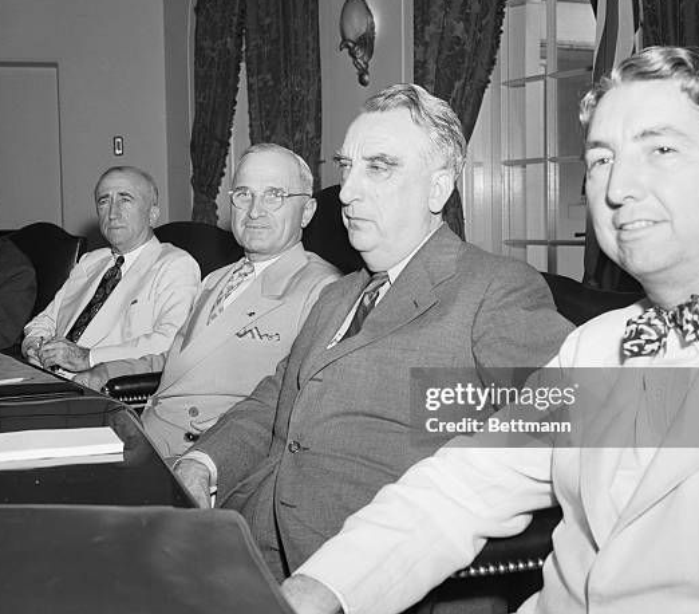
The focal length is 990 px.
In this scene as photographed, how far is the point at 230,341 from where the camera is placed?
2779mm

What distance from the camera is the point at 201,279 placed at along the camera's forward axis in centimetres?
384

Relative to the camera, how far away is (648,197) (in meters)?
1.21

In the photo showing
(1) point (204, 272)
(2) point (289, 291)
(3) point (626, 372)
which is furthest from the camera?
(1) point (204, 272)

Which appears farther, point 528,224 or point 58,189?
point 58,189

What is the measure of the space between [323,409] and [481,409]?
30 cm

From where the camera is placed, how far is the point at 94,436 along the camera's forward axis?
1.66m

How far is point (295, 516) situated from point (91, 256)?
7.69 feet

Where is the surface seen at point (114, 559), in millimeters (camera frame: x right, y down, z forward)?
(-218, 235, 925)

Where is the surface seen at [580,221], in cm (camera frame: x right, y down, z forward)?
(105, -39, 454)

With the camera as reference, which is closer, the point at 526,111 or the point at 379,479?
the point at 379,479

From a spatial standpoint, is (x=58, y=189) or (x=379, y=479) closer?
(x=379, y=479)

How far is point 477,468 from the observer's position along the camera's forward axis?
53.7 inches

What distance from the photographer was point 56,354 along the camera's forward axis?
3303 millimetres

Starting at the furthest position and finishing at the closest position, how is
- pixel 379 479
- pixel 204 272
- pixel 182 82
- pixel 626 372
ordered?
pixel 182 82 > pixel 204 272 > pixel 379 479 > pixel 626 372

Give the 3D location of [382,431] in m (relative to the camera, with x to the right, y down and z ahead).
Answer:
(0.06, 0.23, 1.88)

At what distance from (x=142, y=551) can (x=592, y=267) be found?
9.22 feet

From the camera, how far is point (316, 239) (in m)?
3.10

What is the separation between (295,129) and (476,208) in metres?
1.39

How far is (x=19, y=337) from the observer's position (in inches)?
171

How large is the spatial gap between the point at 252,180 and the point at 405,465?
133cm

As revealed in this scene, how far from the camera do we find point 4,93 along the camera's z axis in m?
7.46

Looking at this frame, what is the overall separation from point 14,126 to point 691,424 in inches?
281
